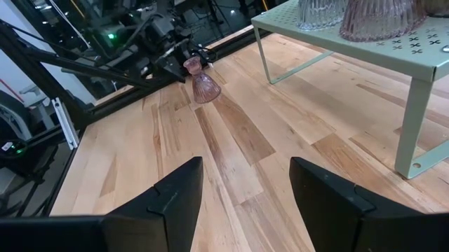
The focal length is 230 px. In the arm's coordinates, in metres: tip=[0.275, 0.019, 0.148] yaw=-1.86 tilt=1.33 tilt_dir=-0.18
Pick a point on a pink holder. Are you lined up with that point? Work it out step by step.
Pink holder: pixel (201, 82)
Spot straight below the gripper: below the image
Error right in the image ~ -0.124 m
Error up in the image ~ 0.405 m
Image right, in the arm's axes = (cos(yaw), sin(yaw)) = (cos(-1.86), sin(-1.86)) = (-0.285, -0.958)
Image up, in the arm's axes = (-sin(yaw), cos(yaw)) = (0.958, -0.285)
Move = error right * image right + error up * image up = -0.124 * (-0.285, -0.958) + 0.405 * (0.958, -0.285) = (0.423, 0.003) m
New position = tip + move = (0.275, 0.019) + (0.423, 0.003) = (0.698, 0.022) m
Length of the move = sqrt(0.423**2 + 0.003**2) = 0.423 m
Lined up (within 0.02 m)? 0.423 >= 0.02, so no
